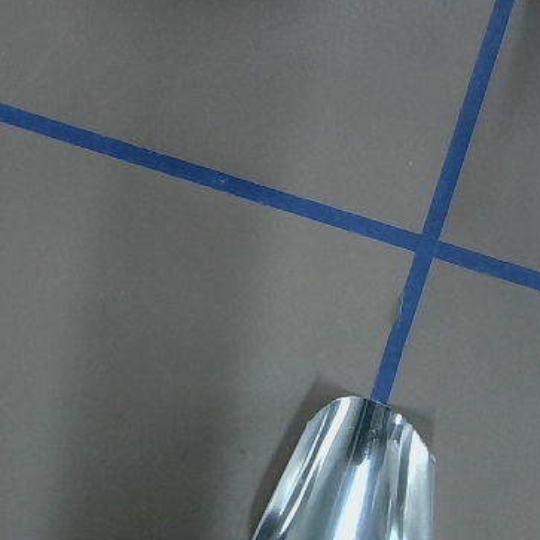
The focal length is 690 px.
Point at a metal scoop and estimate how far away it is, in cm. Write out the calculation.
Position in the image: (354, 481)
Endpoints: (286, 468), (433, 468)
Size in pixels = 433 - 286 = 147 px
Real size ~ 7.9 cm
Distance = focal length * real size / size in pixels = 690 * 7.9 / 147 = 37.1 cm
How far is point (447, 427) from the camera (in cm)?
37.8
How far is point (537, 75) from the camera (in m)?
0.382
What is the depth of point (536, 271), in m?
0.379
